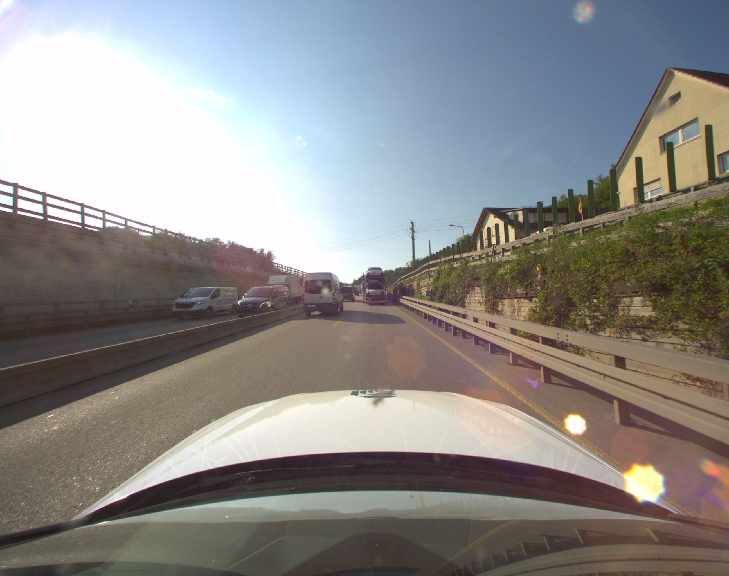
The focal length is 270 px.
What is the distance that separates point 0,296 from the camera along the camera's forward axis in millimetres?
11880

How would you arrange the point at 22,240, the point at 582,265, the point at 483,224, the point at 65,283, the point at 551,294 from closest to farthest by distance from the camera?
the point at 582,265, the point at 551,294, the point at 22,240, the point at 65,283, the point at 483,224

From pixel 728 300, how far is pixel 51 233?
21.8 meters

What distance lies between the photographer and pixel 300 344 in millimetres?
7666

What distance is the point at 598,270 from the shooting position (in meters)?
4.89

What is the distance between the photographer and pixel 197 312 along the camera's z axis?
15.7 meters

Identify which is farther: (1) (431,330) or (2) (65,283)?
(2) (65,283)

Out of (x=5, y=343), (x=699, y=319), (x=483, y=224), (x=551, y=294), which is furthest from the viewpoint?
(x=483, y=224)

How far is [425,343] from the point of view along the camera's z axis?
7510mm

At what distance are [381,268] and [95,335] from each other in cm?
2018

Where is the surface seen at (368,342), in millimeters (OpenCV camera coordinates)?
(-44, 1587, 7783)

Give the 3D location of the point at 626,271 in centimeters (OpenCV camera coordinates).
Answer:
(414, -23, 440)

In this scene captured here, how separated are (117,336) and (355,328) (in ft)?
28.5

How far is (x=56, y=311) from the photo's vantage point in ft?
42.0

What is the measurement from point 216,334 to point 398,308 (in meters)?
15.0

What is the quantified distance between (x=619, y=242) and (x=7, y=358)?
524 inches

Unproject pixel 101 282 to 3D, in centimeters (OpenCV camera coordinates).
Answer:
(-1609, -25, 1636)

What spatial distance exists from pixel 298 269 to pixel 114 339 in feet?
161

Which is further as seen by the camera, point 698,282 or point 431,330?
point 431,330

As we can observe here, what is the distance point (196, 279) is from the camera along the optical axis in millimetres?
25191

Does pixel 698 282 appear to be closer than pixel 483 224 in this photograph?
Yes

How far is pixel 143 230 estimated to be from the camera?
59.2 ft

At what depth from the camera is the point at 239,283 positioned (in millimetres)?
33602
